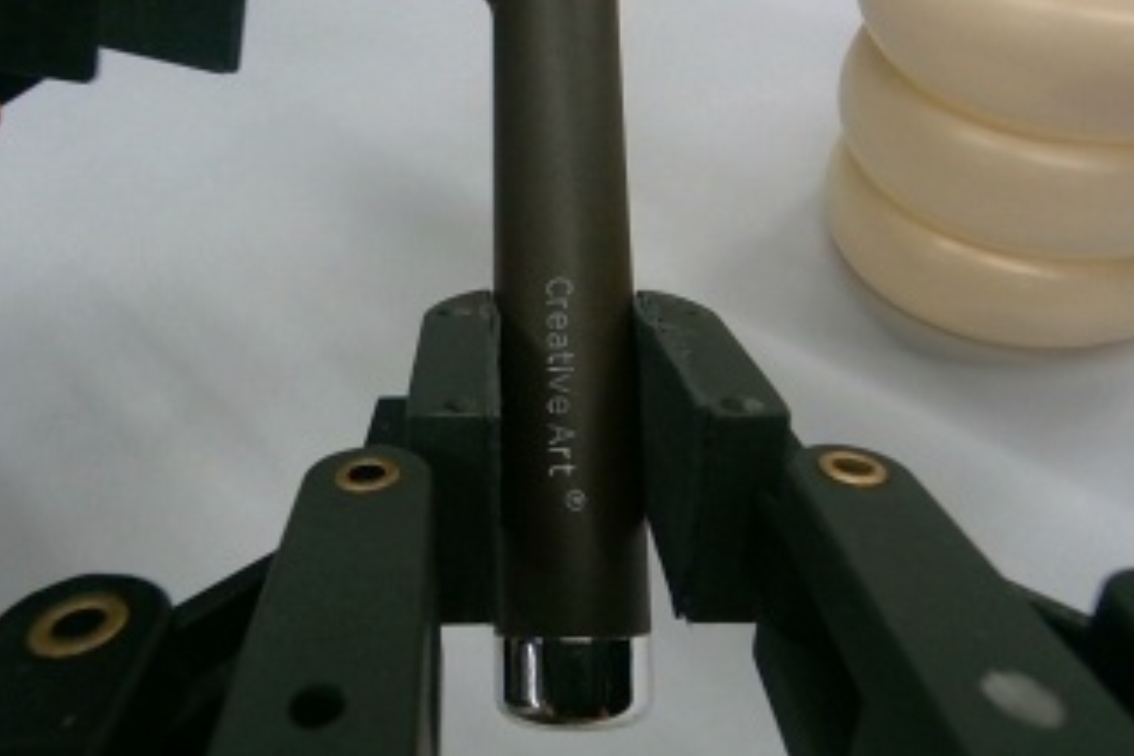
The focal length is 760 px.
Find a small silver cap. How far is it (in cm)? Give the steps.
Location: (575, 680)
Opposite edges: (502, 682), (649, 682)
Size in pixels = 649 - 502 = 147 px
Actual size ≈ 1.6 cm
Depth = focal length × actual size / size in pixels = 760 × 1.6 / 147 = 8.3 cm
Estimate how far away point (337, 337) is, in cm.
25.3
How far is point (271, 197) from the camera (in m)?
0.306
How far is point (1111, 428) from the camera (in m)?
0.184
